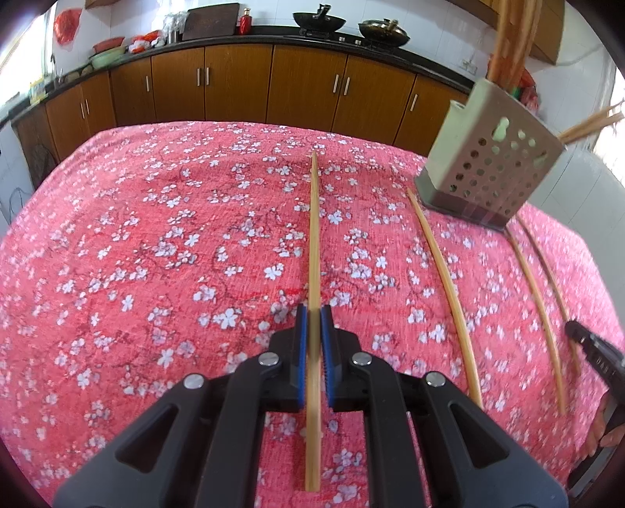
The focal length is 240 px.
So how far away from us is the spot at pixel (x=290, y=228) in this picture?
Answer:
16.8 cm
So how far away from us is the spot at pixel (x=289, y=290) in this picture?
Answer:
13.6 cm
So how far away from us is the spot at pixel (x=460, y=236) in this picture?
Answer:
19.9 cm
